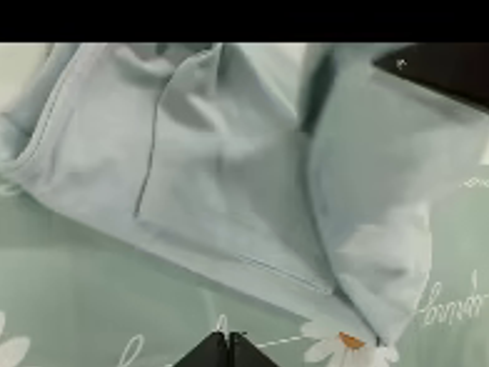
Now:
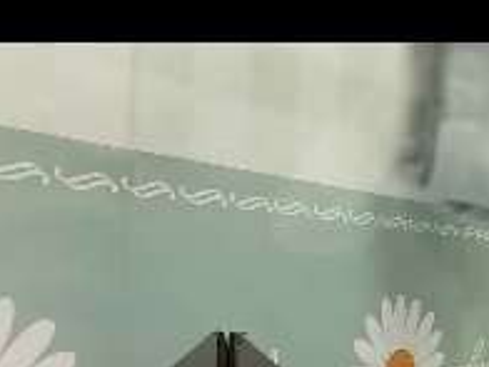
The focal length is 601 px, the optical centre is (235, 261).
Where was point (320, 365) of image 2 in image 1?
[271, 324]
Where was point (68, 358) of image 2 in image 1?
[22, 344]
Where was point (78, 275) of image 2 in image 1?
[20, 269]
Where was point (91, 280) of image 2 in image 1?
[32, 272]
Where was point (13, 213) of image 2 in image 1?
out of view
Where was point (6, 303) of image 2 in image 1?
out of view
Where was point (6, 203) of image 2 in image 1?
out of view
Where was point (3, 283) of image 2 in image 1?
out of view
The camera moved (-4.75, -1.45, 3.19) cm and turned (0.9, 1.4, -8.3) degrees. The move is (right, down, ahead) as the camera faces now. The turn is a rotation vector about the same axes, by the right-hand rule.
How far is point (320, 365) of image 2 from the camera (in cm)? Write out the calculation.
Same point in image 1: (271, 324)
Lens distortion: small
Corrected for the turn = (271, 324) rotated by (-0.9, -1.4, 8.3) degrees = (246, 337)
Disparity in x = 246 − 320 = -74 px
Pixels from centre = 246 − 235 = 11 px
Depth = (focal length × move right − pixels from centre × move ahead) / disparity = (601 × (-4.75) − 11 × 3.19) / (-74) = (-2854.75 − 35.09) / (-74) = -2889.84 / (-74) = 39.1 cm
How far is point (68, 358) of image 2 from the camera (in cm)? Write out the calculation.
Same point in image 1: (22, 344)
Lens distortion: small
Corrected for the turn = (22, 344) rotated by (-0.9, -1.4, 8.3) degrees = (-6, 321)
Disparity in x = -6 − 68 = -74 px
Pixels from centre = -6 − 235 = -241 px
Depth = (focal length × move right − pixels from centre × move ahead) / disparity = (601 × (-4.75) − (-241) × 3.19) / (-74) = (-2854.75 − (-768.79)) / (-74) = -2085.96 / (-74) = 28.2 cm
